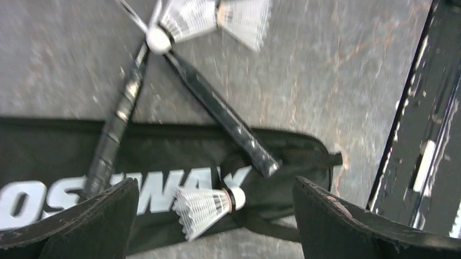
### How far does the TCP still need to travel forward to reach the level of the bag at (19, 159)? No need to be exact.
~105 millimeters.

### What's nearer the fingertips, the racket handle at (220, 110) or the white shuttlecock at (243, 14)?
The racket handle.

### Need to know: does aligning with the bag at (19, 159) require a leftward move of the jaws?
Yes.

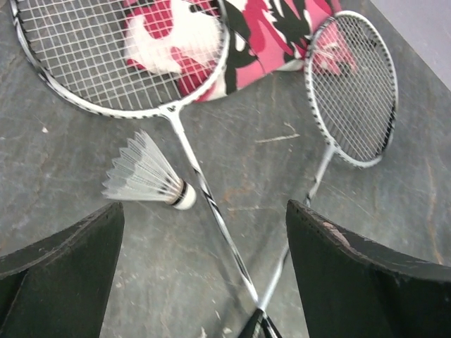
### How far does the TCP still need to travel forward to reach the level of the white shuttlecock? No need to be exact.
~68 millimeters.

### Need to know: does aligning with the white shuttlecock require a leftward move of the jaws?
Yes.

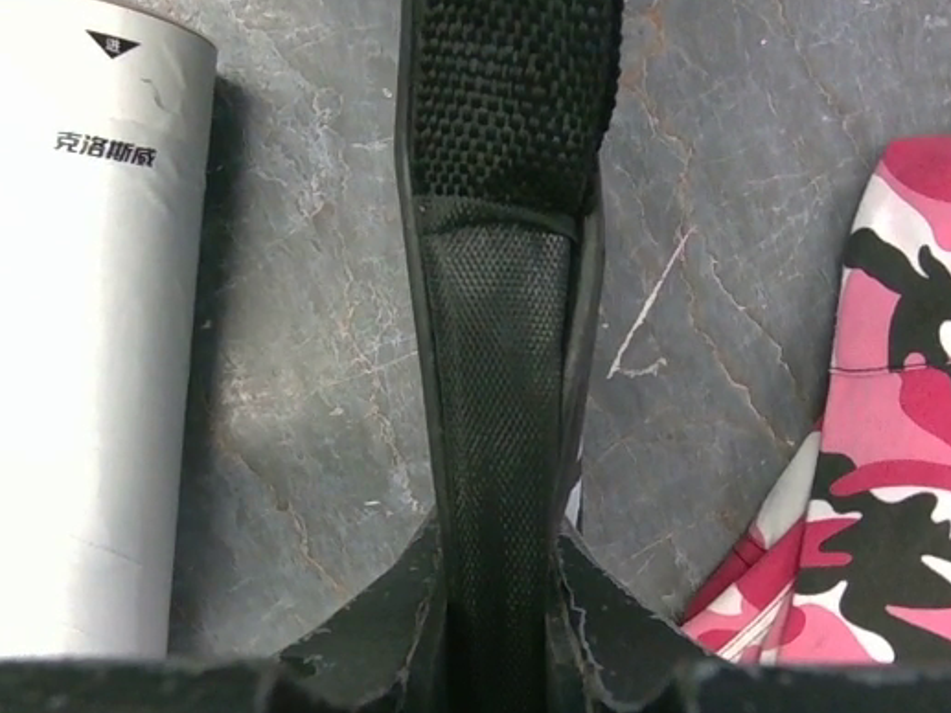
### How far does the TCP still need to travel forward to reach the level of the long white tube at (96, 72)? No need to be exact.
~134 millimeters.

### Need to know: does aligning with the long white tube at (96, 72) require a leftward move of the jaws?
Yes.

